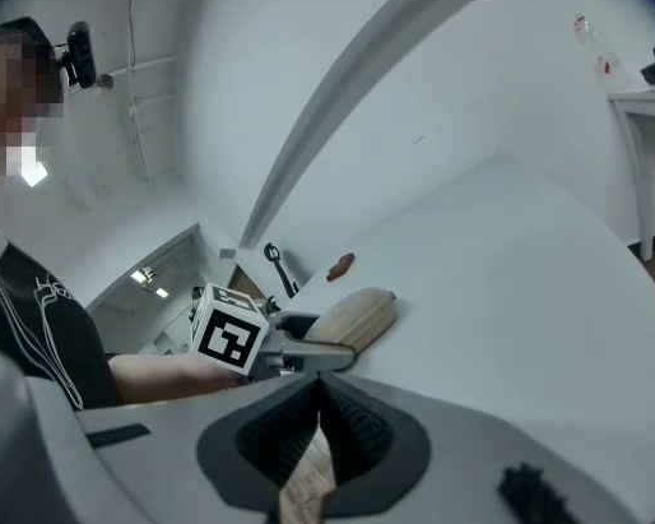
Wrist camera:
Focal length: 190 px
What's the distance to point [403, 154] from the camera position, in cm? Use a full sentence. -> In this image, the depth of point [403, 154] is roughly 82.4 centimetres.
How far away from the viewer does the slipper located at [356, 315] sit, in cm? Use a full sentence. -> Along the camera's viewing axis, the slipper located at [356, 315] is 24.2 centimetres out.
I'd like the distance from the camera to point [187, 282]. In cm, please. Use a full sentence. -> From the lens, point [187, 282] is about 466.6 centimetres away.
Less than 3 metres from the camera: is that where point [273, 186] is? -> yes
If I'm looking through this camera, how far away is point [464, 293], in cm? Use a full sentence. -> Point [464, 293] lies at roughly 20.9 centimetres from the camera.
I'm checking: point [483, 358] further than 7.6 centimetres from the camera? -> yes
